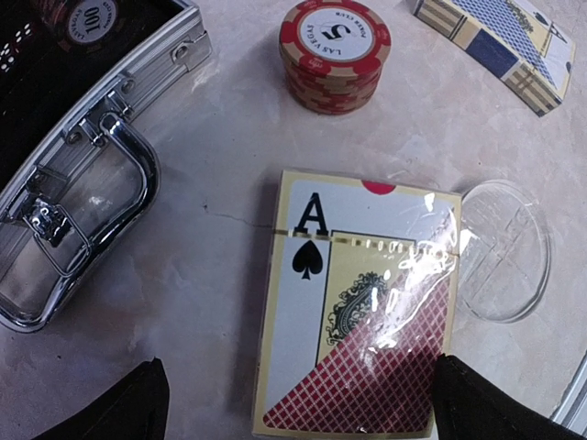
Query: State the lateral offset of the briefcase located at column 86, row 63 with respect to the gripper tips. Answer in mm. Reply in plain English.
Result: The off-center distance of the briefcase located at column 86, row 63 from the gripper centerline is 77 millimeters to the left.
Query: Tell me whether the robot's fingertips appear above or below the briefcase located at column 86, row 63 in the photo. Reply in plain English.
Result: The robot's fingertips appear below the briefcase located at column 86, row 63 in the photo.
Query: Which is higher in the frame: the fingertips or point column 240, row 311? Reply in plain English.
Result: Point column 240, row 311 is higher in the frame.
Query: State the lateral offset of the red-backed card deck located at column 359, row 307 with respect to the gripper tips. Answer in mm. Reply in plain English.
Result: The off-center distance of the red-backed card deck located at column 359, row 307 from the gripper centerline is 20 millimeters to the right.
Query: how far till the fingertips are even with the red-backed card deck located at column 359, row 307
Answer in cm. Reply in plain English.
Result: The remaining forward travel before the fingers are even with the red-backed card deck located at column 359, row 307 is 1.4 centimeters.
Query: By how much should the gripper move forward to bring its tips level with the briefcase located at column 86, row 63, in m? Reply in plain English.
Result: The forward offset of the briefcase located at column 86, row 63 from the gripper's fingertips along the tool axis is 0.046 meters.
